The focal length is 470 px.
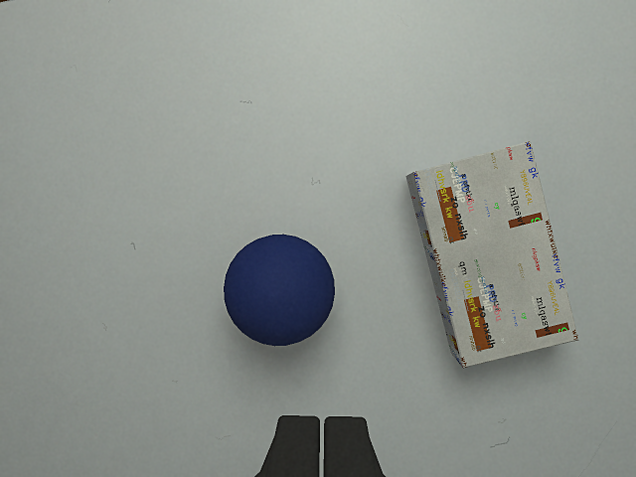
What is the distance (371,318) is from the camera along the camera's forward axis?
0.28m

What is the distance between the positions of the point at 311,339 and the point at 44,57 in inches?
9.12

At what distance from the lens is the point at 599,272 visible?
272 millimetres

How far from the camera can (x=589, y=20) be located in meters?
0.27

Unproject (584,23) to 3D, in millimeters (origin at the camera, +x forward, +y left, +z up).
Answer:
(266, -151, 122)

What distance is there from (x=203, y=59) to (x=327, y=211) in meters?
0.12

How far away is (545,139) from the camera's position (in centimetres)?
27.0

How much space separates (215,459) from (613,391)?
24.2cm

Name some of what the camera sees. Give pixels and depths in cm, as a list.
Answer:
- box (492, 255): 24.6 cm
- ball (279, 289): 22.1 cm

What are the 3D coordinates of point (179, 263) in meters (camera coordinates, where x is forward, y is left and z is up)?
(0.282, 0.083, -0.015)

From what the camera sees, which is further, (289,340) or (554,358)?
(554,358)

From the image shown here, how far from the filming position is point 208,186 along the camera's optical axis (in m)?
0.28

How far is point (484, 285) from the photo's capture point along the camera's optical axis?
0.811 ft

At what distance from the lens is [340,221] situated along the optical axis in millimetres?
277

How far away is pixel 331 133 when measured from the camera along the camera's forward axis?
27.5 cm

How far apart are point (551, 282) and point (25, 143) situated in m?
0.31

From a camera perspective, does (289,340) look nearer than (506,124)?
Yes

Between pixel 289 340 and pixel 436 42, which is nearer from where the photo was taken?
pixel 289 340
